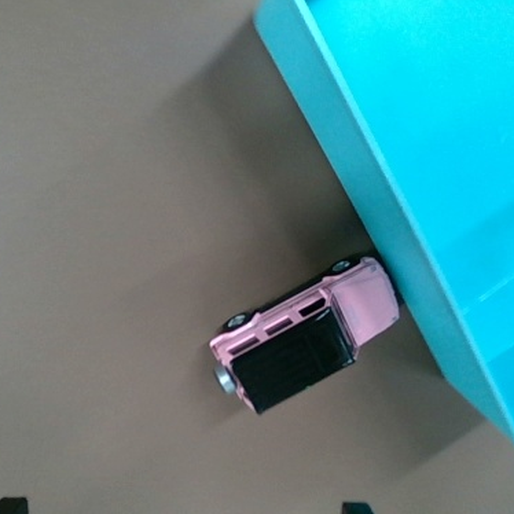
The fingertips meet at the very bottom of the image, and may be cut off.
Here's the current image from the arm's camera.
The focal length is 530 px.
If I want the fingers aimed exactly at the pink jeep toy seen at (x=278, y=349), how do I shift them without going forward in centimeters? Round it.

right by 4 and up by 2

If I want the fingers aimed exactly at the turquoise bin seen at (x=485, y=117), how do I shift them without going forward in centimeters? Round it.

right by 19 and up by 17

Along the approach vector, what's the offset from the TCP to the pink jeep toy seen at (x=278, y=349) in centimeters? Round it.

16

